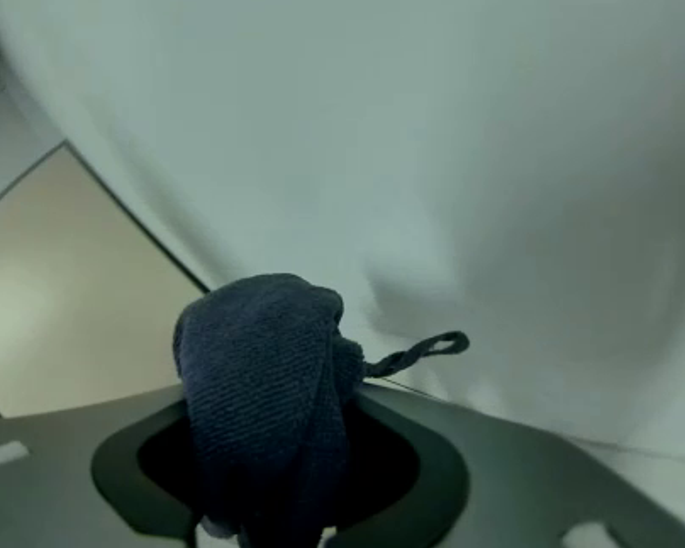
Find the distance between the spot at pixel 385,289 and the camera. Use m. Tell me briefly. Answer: The distance from the camera to the spot at pixel 385,289 is 0.212m.
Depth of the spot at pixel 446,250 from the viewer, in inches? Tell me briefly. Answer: In this image, the depth of the spot at pixel 446,250 is roughly 5.7in.
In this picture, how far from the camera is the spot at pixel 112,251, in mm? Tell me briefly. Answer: The camera is separated from the spot at pixel 112,251 by 658mm.
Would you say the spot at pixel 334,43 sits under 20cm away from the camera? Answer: yes
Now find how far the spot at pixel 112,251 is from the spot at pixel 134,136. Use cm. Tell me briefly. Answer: The straight-line distance between the spot at pixel 134,136 and the spot at pixel 112,251 is 67.6cm.
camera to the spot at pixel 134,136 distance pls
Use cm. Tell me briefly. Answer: Along the camera's viewing axis, the spot at pixel 134,136 is 23.6cm out.
